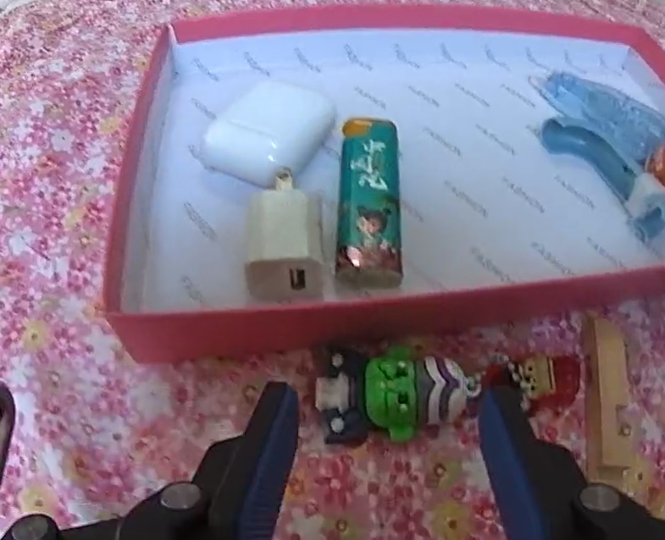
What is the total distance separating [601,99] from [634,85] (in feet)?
0.202

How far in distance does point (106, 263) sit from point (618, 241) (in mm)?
196

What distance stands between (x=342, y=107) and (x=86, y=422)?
17.4 centimetres

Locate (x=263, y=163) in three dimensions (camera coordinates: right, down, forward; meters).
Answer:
(-0.026, -0.040, 0.192)

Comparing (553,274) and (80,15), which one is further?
(80,15)

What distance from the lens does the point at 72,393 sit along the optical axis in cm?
15.4

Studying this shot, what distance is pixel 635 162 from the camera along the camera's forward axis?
0.199 metres

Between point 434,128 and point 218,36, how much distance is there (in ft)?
0.396

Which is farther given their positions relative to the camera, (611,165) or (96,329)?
(611,165)

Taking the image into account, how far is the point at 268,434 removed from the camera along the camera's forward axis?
9.7 cm

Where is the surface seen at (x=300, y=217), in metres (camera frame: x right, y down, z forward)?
(-0.010, -0.017, 0.167)

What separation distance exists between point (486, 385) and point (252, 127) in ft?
0.422

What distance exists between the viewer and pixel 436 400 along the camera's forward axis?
0.144 metres

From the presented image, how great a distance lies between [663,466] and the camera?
0.467 feet

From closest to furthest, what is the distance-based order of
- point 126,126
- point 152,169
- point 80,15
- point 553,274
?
point 553,274, point 152,169, point 126,126, point 80,15

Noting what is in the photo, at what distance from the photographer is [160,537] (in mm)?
67

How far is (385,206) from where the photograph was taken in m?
0.188

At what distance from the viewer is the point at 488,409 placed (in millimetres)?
110

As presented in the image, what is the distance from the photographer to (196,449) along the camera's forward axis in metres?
0.149

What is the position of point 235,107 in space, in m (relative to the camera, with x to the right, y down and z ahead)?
(-0.041, -0.067, 0.205)

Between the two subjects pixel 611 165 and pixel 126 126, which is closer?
pixel 611 165

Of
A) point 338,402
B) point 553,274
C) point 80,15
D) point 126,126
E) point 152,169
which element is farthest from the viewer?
point 80,15

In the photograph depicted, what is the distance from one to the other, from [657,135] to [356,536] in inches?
9.04
